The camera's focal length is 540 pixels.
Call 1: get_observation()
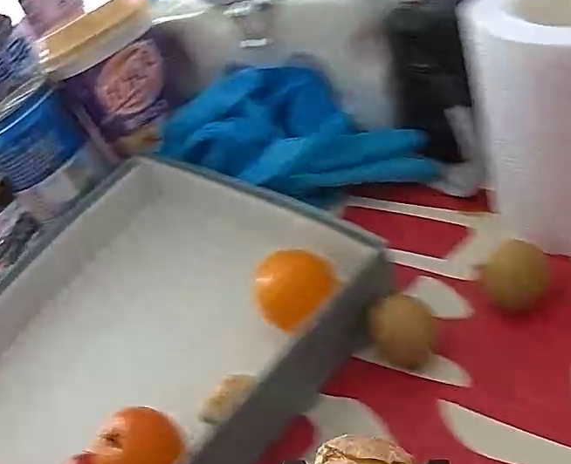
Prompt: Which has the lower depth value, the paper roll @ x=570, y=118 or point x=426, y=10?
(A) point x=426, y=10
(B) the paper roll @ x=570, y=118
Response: B

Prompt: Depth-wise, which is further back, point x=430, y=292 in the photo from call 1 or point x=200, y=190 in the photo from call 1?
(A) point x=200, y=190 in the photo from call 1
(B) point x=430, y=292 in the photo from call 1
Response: A

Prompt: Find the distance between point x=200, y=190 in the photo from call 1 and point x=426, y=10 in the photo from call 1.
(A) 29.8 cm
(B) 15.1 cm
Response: B

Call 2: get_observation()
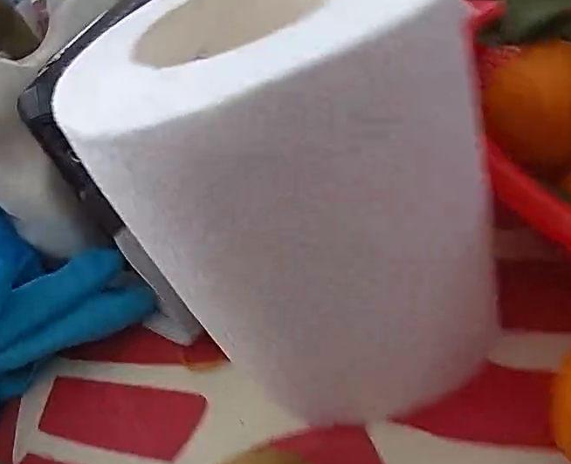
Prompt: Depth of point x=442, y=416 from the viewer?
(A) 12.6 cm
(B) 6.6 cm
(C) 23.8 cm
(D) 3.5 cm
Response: A

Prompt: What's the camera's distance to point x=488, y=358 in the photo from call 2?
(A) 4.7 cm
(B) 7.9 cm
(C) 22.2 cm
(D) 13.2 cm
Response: D

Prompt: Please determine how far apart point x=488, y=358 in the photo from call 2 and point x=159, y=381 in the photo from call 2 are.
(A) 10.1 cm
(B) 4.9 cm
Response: A

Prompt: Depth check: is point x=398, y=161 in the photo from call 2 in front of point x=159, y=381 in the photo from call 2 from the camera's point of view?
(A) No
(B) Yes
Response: B

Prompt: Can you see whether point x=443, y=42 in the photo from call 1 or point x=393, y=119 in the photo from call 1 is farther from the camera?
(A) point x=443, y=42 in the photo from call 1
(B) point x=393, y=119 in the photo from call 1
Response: B

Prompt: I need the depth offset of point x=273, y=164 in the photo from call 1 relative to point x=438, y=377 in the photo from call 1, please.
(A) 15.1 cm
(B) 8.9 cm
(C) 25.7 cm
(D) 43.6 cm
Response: B

